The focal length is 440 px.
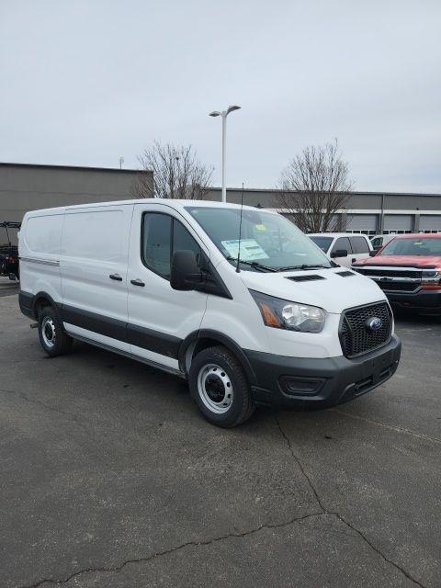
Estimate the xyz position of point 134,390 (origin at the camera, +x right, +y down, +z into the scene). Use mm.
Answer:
(-989, 1116, 5012)

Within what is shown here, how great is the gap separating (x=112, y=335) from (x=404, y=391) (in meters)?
3.44

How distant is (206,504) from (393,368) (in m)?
2.29

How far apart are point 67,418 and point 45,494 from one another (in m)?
1.29

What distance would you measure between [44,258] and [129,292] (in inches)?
90.1

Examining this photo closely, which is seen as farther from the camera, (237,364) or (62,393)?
(62,393)

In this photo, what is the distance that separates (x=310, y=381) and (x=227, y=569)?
5.01 ft

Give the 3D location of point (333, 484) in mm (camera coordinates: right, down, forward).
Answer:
(816, 1383, 3156)

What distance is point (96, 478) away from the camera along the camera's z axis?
3.22 m

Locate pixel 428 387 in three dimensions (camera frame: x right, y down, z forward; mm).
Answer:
(2455, 1100, 5133)

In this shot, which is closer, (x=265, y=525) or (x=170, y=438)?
(x=265, y=525)

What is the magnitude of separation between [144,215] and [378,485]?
3350 millimetres

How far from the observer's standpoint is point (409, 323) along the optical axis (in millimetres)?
8961

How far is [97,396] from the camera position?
4.85 metres

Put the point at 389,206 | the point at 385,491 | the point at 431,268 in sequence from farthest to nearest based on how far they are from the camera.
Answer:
the point at 389,206
the point at 431,268
the point at 385,491

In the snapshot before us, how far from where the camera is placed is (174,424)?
13.5 feet

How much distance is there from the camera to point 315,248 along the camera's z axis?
16.4 feet

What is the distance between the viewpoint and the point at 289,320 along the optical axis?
11.5ft

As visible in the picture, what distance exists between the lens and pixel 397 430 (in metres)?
4.00

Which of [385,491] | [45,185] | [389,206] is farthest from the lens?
[389,206]

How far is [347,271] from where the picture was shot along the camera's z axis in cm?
458

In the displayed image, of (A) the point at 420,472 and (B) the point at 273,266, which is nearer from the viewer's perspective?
(A) the point at 420,472

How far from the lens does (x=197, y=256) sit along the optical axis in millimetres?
4074
